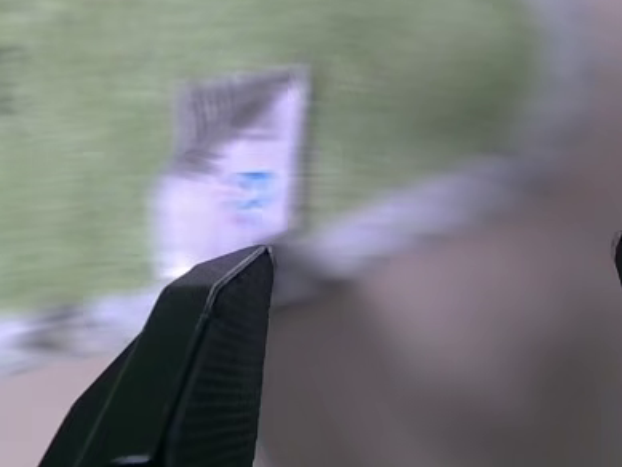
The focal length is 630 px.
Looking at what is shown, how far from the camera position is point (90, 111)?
122 millimetres

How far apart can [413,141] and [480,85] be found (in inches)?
0.74

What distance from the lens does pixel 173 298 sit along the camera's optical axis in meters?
0.08

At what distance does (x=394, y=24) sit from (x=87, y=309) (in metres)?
0.08

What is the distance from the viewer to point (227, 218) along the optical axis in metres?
0.11

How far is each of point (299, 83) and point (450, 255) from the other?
44 mm

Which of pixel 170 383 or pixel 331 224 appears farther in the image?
pixel 331 224

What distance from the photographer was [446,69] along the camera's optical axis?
0.12 meters

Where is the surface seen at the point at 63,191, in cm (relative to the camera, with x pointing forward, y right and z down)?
(11.6, -4.3, -0.8)

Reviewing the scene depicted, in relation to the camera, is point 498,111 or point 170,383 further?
point 498,111

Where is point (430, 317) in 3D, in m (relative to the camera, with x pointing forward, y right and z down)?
(0.105, 0.020, 0.014)

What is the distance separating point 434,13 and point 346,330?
68 mm

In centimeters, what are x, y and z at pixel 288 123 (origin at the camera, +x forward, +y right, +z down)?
(11.9, -0.4, -2.0)

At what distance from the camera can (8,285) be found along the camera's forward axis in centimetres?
11.0

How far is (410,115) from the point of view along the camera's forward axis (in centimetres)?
11.9

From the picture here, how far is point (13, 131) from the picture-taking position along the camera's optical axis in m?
0.12

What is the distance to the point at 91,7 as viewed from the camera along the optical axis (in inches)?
5.19

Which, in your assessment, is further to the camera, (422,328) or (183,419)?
(422,328)

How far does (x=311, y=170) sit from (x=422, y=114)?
0.02 metres

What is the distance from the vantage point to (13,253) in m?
0.11

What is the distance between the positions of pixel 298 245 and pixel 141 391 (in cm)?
5.0
